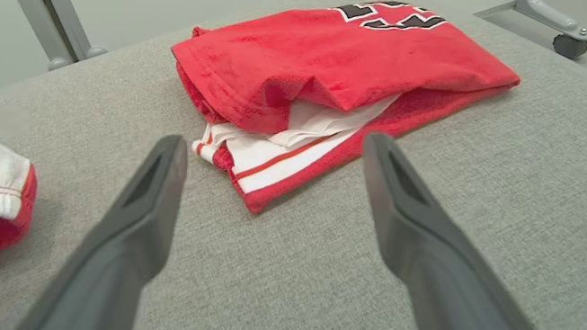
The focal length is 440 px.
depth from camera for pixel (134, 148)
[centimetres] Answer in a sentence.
I'd say 30.4 cm.
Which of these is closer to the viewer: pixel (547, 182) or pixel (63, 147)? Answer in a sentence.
That's pixel (547, 182).
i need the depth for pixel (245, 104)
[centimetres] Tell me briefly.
Roughly 25.7 cm.
